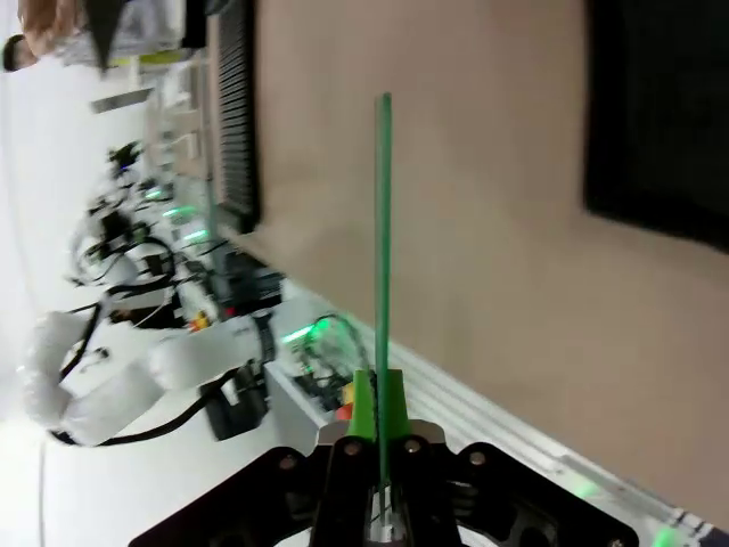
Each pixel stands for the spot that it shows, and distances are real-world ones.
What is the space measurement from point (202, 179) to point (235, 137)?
121.6 cm

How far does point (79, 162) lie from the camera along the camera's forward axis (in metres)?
3.60

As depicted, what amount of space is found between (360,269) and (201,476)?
3.09 meters

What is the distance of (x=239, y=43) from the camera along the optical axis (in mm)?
616

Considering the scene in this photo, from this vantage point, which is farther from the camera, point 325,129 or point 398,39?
point 325,129

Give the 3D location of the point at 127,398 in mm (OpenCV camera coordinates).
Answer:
(-506, 245, 743)

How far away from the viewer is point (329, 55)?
44.4cm

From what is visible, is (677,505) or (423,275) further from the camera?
(423,275)

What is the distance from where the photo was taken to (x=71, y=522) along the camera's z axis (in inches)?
84.97

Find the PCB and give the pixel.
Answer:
(384,239)

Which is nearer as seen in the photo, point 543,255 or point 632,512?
point 543,255

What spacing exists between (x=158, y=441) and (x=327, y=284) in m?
3.40

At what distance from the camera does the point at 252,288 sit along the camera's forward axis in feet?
7.18

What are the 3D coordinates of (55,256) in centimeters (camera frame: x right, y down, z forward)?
(-357.3, -29.3, 375.1)

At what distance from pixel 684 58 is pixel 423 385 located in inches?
24.67

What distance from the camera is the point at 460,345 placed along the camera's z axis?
0.38m

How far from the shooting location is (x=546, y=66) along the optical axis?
0.771ft

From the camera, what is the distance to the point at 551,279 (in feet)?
0.92
